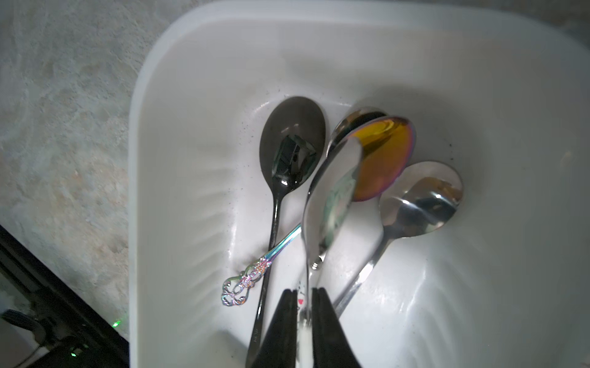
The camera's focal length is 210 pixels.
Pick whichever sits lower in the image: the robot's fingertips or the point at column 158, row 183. the robot's fingertips
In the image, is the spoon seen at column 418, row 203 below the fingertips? no
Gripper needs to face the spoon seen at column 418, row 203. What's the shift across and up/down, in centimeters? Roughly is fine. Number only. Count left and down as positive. [-6, -3]
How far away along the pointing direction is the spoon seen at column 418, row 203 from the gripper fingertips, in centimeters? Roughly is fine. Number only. 3
